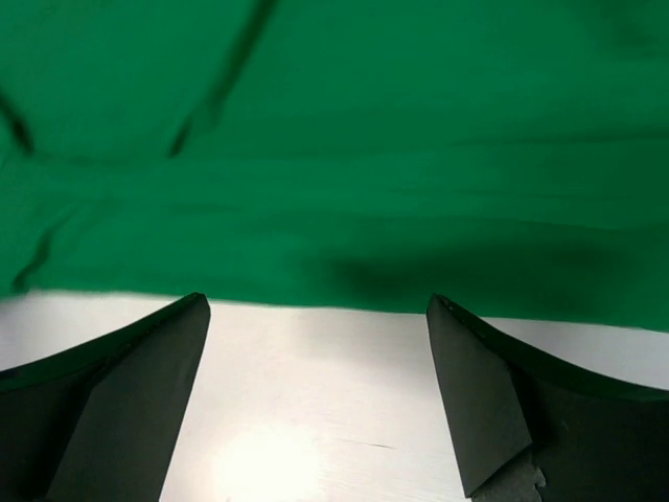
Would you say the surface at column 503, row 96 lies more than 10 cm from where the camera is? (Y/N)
Y

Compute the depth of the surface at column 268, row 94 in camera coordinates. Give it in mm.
209 mm

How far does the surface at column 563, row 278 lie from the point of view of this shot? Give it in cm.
18.3 cm

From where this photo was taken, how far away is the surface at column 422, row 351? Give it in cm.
22.4 cm

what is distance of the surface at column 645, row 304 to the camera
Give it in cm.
17.3 cm

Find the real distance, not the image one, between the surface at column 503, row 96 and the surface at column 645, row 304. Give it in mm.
107 mm

